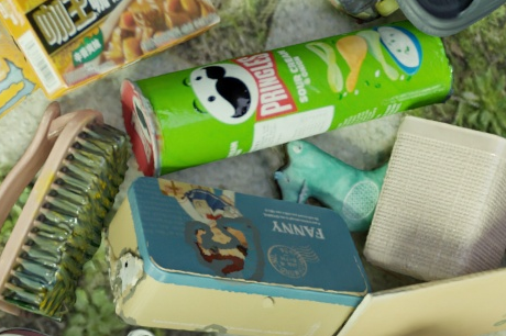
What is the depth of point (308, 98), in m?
0.690
